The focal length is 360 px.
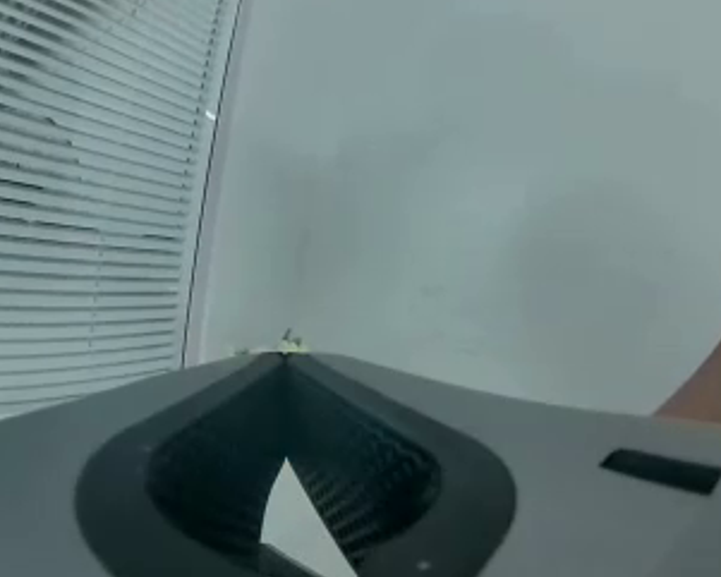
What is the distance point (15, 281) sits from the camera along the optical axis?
13.92 inches

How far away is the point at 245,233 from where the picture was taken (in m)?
0.675

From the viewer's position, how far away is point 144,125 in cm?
45.3

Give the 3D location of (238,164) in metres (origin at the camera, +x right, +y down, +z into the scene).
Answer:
(-0.233, -0.232, 0.633)

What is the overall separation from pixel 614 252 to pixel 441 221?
26.7cm

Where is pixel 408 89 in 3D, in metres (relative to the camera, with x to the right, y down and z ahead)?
(0.095, -0.341, 0.571)

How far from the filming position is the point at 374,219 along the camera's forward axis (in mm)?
613

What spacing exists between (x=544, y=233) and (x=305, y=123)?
1.532 feet

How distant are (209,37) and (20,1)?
0.334 metres

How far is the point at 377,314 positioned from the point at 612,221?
0.393 metres

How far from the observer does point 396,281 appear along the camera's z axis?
2.006ft

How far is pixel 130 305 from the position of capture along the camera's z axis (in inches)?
20.16

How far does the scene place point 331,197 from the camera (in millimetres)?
635

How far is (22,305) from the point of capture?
0.368 m

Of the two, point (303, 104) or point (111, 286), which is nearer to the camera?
point (111, 286)

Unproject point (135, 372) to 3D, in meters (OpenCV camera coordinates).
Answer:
(-0.362, 0.158, 0.546)

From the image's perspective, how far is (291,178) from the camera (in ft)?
2.159

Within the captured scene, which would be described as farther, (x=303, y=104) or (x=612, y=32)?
(x=303, y=104)

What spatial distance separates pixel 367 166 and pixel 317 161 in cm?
10.1

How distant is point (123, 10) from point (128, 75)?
0.106m
